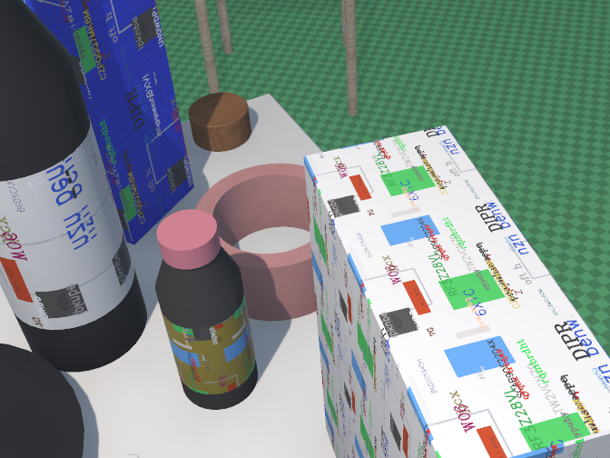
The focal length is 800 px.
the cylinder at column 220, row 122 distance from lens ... 62.5 cm
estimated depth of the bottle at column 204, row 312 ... 40.2 cm
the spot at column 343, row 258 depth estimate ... 28.2 cm
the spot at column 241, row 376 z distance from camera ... 44.8 cm
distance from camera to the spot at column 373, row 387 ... 28.1 cm
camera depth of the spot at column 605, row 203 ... 191.6 cm
